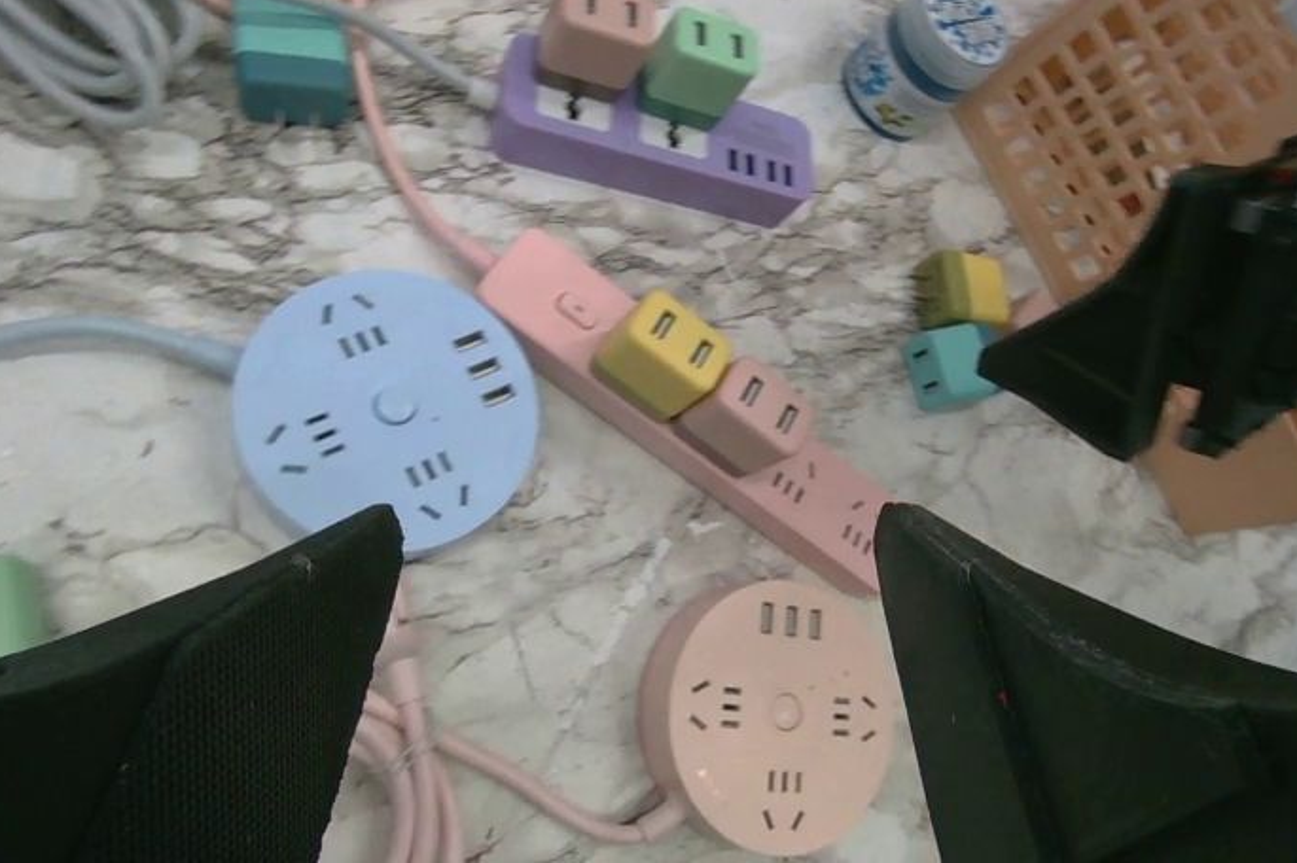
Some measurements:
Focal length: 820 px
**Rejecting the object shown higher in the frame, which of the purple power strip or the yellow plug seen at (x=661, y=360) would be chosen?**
the yellow plug

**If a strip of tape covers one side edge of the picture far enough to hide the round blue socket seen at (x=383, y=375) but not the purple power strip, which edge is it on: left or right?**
left

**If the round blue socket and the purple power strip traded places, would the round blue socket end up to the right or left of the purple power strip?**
right

